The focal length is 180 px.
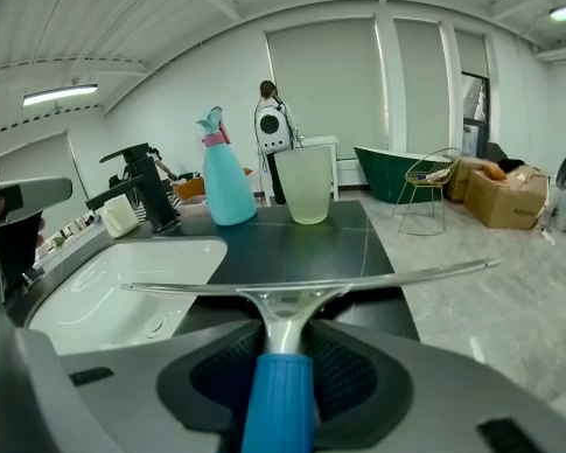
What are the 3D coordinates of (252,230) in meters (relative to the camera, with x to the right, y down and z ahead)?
(-0.044, 0.006, 0.255)

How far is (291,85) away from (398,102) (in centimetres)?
147.6

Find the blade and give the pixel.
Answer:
[314,285]

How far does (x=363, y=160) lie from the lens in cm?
191.3

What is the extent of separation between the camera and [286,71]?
203.8 centimetres

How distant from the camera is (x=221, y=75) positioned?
83.96 inches

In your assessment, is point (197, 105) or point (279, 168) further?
point (197, 105)

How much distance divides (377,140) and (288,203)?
2686 mm

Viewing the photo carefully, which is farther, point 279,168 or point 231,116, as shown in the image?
point 231,116

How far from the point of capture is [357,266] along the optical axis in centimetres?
15.8

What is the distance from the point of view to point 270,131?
1594 millimetres

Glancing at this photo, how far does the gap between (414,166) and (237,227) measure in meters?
1.952

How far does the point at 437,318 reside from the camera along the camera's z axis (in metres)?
0.689

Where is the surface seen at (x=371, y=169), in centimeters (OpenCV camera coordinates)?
(103.6, -67.1, 189.3)

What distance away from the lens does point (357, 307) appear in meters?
0.123

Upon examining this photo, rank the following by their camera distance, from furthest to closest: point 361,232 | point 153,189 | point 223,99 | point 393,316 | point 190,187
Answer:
1. point 190,187
2. point 223,99
3. point 153,189
4. point 361,232
5. point 393,316

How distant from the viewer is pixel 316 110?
2.231 meters

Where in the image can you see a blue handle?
[274,429]

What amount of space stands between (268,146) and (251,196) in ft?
5.293
